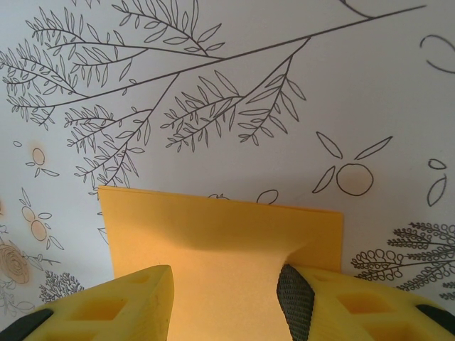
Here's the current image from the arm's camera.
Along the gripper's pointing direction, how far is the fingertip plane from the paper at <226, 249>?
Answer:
0.6cm
